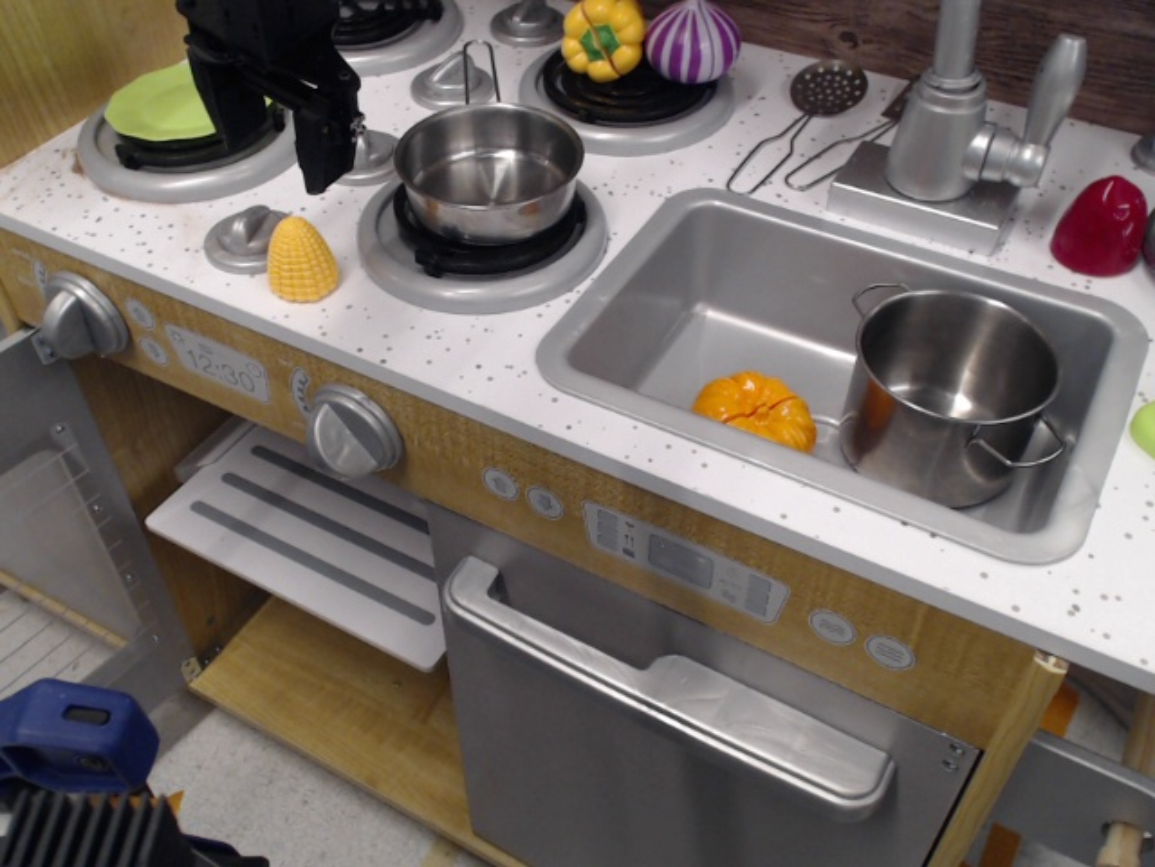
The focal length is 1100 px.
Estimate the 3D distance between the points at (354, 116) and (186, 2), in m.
0.10
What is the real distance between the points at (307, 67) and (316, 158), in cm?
4.0
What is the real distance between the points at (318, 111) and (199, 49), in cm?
7.2
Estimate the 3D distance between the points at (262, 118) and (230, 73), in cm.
4.0
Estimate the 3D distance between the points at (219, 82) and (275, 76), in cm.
3.1
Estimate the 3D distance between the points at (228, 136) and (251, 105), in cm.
1.9
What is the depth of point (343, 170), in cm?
53.4
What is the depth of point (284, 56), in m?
0.48
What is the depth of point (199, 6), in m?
0.50
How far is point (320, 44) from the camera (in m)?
0.49
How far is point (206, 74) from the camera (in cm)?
50.8
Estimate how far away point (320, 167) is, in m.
0.51
